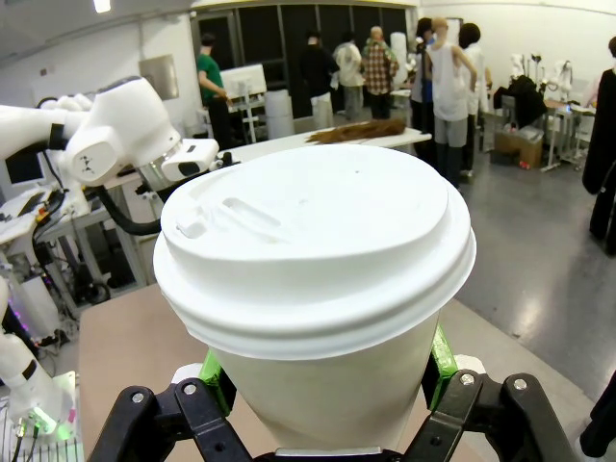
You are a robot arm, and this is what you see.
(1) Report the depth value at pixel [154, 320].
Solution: Roughly 0.783 metres
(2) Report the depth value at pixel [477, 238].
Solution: Roughly 2.555 metres
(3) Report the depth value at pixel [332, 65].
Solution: Roughly 4.210 metres
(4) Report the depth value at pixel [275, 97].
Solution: Roughly 4.510 metres
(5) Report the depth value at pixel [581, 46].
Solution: Roughly 3.131 metres
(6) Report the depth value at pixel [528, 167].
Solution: Roughly 3.796 metres
